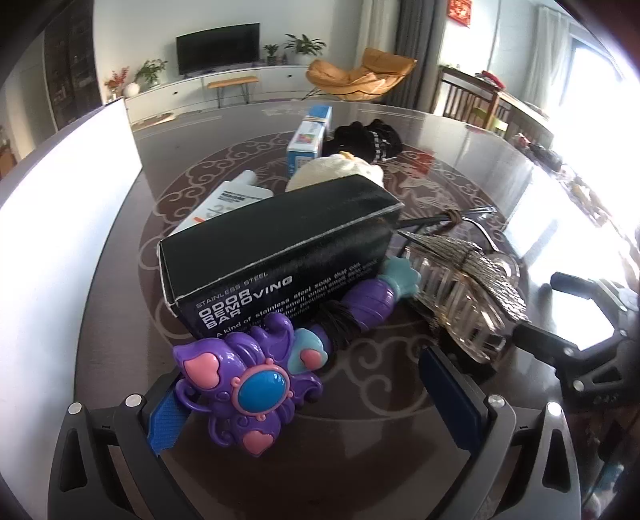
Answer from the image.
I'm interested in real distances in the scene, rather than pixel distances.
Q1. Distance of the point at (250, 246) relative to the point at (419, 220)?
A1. About 13.0 centimetres

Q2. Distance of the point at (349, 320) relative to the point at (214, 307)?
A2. About 5.8 centimetres

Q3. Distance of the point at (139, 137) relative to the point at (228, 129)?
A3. About 20.5 centimetres

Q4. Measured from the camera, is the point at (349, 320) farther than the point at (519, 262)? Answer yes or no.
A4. No

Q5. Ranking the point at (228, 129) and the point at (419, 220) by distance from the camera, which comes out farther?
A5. The point at (228, 129)

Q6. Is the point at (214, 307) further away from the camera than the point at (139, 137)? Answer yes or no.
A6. No

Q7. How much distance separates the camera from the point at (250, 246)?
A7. About 8.0 centimetres

